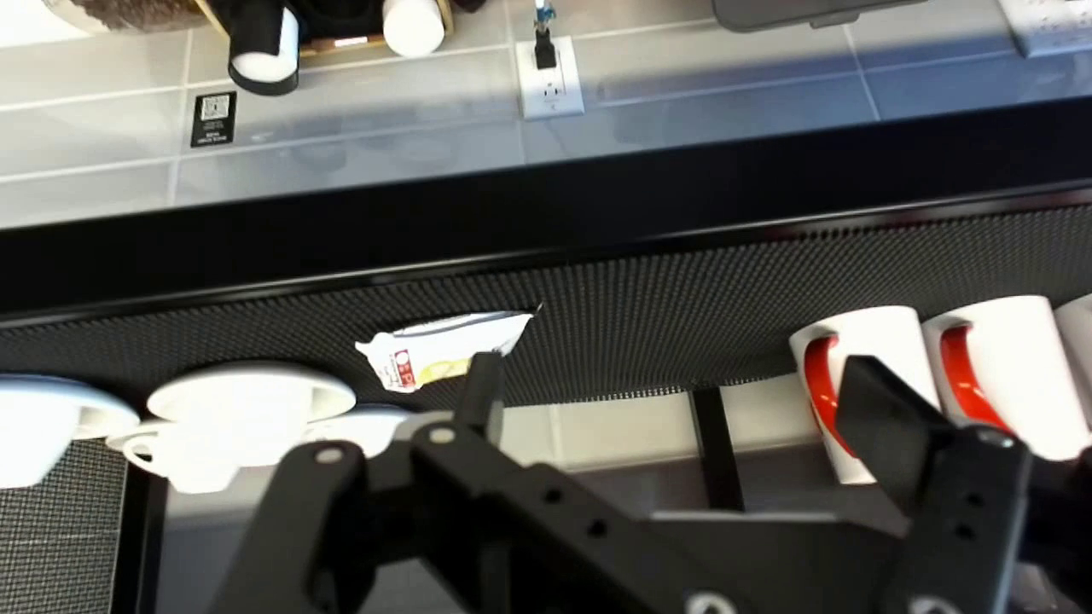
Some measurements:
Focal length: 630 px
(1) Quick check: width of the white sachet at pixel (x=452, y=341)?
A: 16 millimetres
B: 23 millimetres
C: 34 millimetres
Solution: C
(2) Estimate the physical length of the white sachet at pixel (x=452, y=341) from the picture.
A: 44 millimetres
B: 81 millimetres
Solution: B
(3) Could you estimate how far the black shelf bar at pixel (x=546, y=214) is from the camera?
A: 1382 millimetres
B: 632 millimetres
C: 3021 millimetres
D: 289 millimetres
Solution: D
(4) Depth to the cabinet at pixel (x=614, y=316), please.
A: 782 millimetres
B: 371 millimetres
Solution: B
